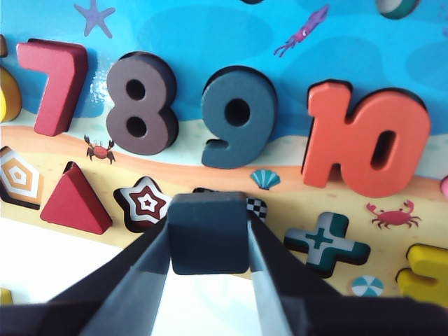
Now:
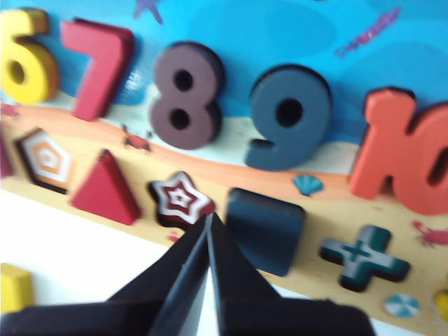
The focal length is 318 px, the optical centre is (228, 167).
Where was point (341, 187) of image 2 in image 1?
[296, 178]
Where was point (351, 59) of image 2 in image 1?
[289, 58]
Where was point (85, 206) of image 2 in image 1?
[56, 220]
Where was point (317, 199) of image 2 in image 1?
[276, 192]
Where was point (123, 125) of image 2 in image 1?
[86, 137]
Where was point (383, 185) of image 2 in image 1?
[332, 173]
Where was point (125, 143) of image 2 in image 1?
[90, 154]
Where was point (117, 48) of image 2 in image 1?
[71, 64]
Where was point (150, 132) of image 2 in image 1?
[111, 142]
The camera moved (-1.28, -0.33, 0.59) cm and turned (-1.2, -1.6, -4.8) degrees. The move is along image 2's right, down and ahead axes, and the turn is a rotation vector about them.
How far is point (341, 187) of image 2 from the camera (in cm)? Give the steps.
Match in image 1: (296, 178)
Lens distortion: small
Corrected for the turn = (296, 178) rotated by (1.2, 1.6, 4.8) degrees = (304, 177)
Disparity in x = 304 - 341 = -37 px
Pixels from centre = 304 - 228 = 76 px
Depth = (focal length * move right - pixels from centre * move ahead) / disparity = (318 * (-1.28) - 76 * 0.59) / (-37) = (-407.04 - 44.84) / (-37) = -451.88 / (-37) = 12.2 cm
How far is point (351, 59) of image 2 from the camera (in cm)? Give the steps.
Match in image 1: (289, 58)
Lens distortion: small
Corrected for the turn = (289, 58) rotated by (1.2, 1.6, 4.8) degrees = (308, 56)
Disparity in x = 308 - 351 = -43 px
Pixels from centre = 308 - 228 = 80 px
Depth = (focal length * move right - pixels from centre * move ahead) / disparity = (318 * (-1.28) - 80 * 0.59) / (-43) = (-407.04 - 47.2) / (-43) = -454.24 / (-43) = 10.6 cm
